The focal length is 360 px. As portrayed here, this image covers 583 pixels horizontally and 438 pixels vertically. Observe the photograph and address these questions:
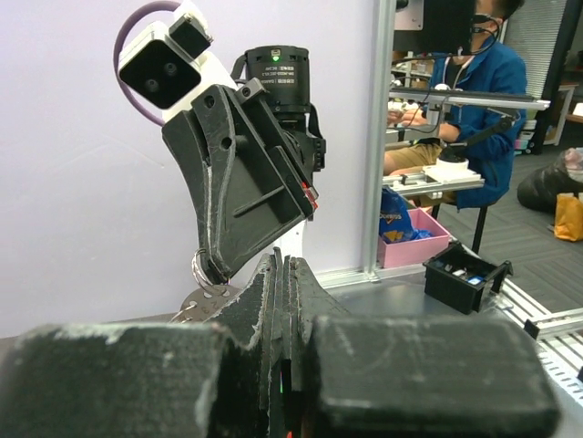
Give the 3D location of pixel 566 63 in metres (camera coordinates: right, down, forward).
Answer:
(2.959, -1.699, 3.822)

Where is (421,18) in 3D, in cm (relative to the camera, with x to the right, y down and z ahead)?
(27.2, -42.5, 74.5)

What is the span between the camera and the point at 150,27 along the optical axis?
0.22 metres

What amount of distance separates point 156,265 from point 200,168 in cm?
60.0

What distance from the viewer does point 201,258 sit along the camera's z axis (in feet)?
0.56

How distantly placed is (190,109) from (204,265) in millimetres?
130

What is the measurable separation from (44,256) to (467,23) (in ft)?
3.11

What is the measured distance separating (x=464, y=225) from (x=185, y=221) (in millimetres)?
2521

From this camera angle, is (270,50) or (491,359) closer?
(491,359)

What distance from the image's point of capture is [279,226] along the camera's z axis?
8.62 inches

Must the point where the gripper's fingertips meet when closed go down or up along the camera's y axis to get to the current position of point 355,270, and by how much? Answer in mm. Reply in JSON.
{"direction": "down", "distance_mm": 103}

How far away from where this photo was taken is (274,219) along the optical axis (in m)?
0.22

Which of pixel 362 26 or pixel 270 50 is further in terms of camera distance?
pixel 362 26

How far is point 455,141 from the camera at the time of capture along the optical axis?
1324 mm

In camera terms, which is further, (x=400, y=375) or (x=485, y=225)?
(x=485, y=225)

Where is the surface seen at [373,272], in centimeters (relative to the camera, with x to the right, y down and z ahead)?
(19.6, 12.5, 86.9)

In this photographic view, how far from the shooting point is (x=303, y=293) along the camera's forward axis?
0.324ft

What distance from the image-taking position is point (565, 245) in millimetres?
2517

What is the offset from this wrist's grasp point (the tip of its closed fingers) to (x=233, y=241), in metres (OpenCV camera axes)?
(-0.026, -0.008, 0.028)

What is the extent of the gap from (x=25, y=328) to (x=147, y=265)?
28.8 cm

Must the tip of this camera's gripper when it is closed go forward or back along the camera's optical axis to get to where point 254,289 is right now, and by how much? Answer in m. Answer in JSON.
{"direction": "back", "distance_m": 0.047}

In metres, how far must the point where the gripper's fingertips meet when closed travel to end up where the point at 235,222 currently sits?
0.05

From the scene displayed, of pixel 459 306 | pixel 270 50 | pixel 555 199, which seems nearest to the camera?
pixel 270 50

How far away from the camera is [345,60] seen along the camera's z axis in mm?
667

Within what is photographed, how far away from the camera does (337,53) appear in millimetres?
659

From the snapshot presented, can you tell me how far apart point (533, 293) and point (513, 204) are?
1392 millimetres

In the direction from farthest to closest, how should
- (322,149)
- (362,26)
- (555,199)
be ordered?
1. (555,199)
2. (362,26)
3. (322,149)
